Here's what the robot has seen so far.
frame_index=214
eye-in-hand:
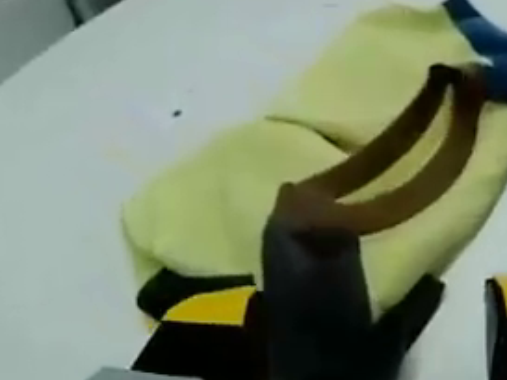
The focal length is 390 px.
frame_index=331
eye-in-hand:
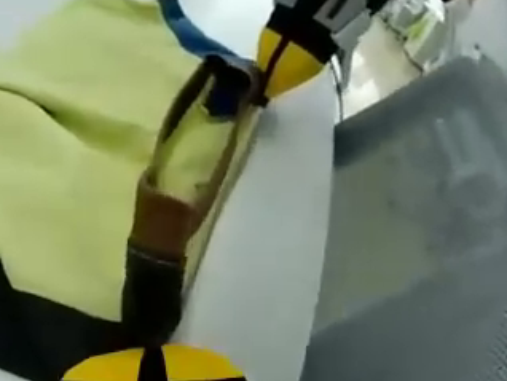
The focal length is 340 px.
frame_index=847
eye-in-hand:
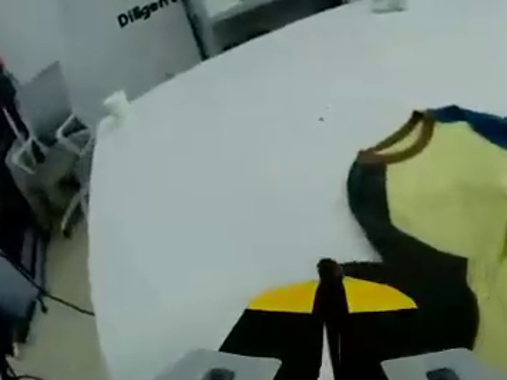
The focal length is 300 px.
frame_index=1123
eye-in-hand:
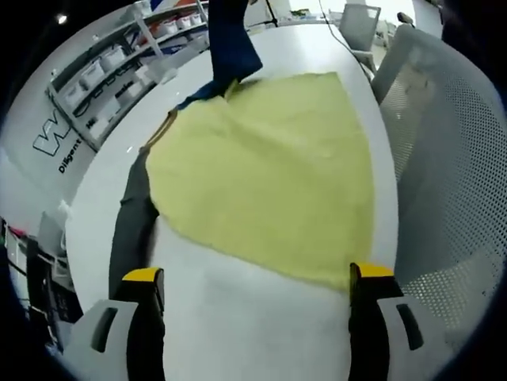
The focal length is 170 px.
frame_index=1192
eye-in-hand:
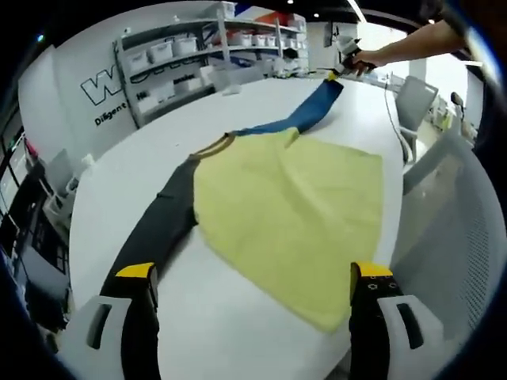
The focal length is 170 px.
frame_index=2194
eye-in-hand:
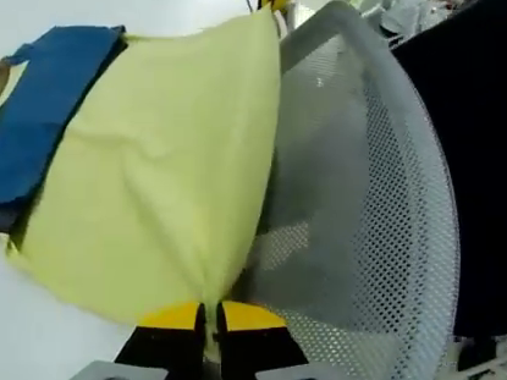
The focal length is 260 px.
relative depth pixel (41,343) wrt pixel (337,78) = -12.4 centimetres
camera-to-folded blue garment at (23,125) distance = 19.5 centimetres
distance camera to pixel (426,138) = 16.5 centimetres
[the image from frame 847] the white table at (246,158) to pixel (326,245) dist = 21.8 centimetres
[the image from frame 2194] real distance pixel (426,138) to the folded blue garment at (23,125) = 38.7 centimetres
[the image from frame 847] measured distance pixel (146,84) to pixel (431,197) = 251.3 centimetres
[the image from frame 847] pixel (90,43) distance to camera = 197.9 centimetres
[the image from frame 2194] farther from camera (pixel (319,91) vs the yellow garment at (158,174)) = pixel (319,91)
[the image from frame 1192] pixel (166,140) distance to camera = 53.2 centimetres
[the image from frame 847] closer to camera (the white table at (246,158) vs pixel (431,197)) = pixel (431,197)
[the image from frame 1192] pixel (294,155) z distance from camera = 35.1 centimetres
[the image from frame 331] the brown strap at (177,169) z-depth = 19.9 centimetres
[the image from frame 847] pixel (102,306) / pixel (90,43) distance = 232.3 centimetres
